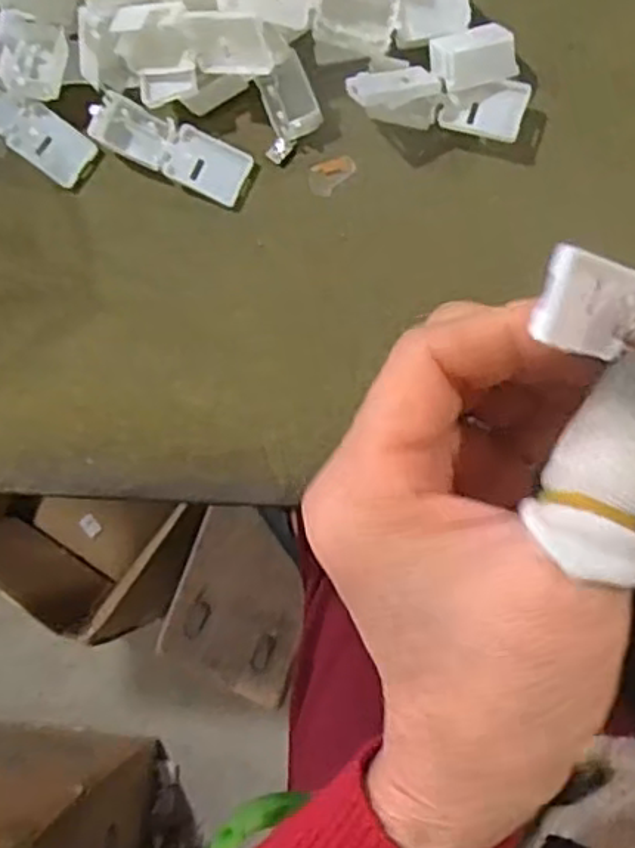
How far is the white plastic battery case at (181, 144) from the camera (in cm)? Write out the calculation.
Endpoints: (90, 109), (246, 185)
True span ~ 6.1 cm
Span in the image = sqrt((246 - 90)**2 + (185 - 109)**2) = 174 px
Focal length ~ 820 px
Distance = focal length * true span / span in the image = 820 * 6.1 / 174 = 28.7 cm
